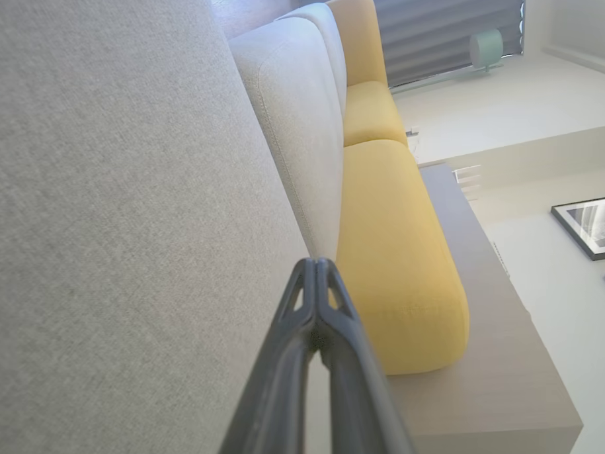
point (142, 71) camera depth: 0.21 m
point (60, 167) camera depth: 0.15 m
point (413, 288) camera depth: 0.82 m
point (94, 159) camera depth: 0.16 m
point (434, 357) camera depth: 0.87 m
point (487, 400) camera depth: 0.83 m
